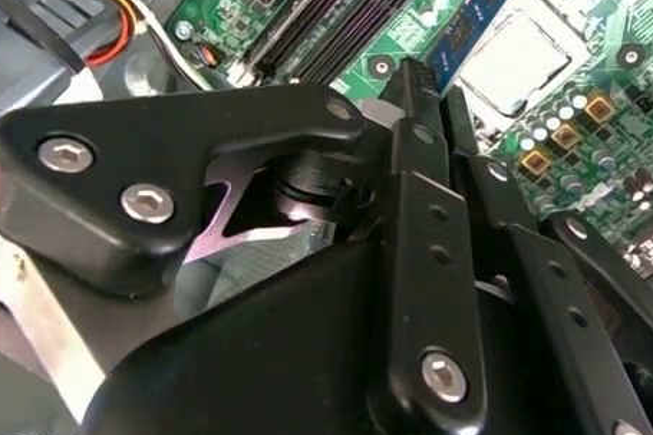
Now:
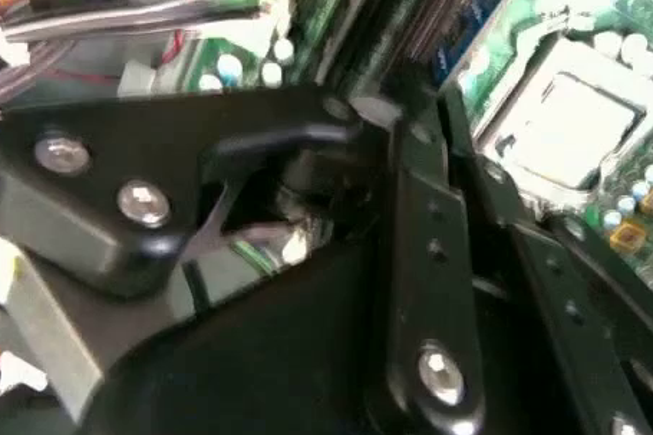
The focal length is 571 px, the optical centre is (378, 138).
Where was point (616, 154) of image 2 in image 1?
[540, 91]
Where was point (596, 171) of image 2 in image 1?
[522, 102]
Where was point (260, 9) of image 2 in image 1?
out of view
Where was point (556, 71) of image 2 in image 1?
[510, 11]
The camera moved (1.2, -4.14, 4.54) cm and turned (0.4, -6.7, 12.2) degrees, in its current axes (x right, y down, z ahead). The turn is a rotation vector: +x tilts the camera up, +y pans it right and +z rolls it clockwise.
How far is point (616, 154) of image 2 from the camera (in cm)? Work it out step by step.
In image 1: (540, 91)
Lens distortion: small
Corrected for the turn = (540, 91) rotated by (-0.4, 6.7, -12.2) degrees = (600, 51)
Disparity in y = 51 - 154 = -103 px
Pixels from centre = 51 - 138 = -87 px
Depth = (focal length * move down - pixels from centre * move ahead) / disparity = (571 * (-4.14) - (-87) * 4.54) / (-103) = (-2363.94 - (-394.98)) / (-103) = -1968.96 / (-103) = 19.1 cm
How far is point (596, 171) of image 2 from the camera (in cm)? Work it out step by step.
In image 1: (522, 102)
Lens distortion: small
Corrected for the turn = (522, 102) rotated by (-0.4, 6.7, -12.2) degrees = (584, 67)
Disparity in y = 67 - 171 = -104 px
Pixels from centre = 67 - 138 = -71 px
Depth = (focal length * move down - pixels from centre * move ahead) / disparity = (571 * (-4.14) - (-71) * 4.54) / (-104) = (-2363.94 - (-322.34)) / (-104) = -2041.6 / (-104) = 19.6 cm
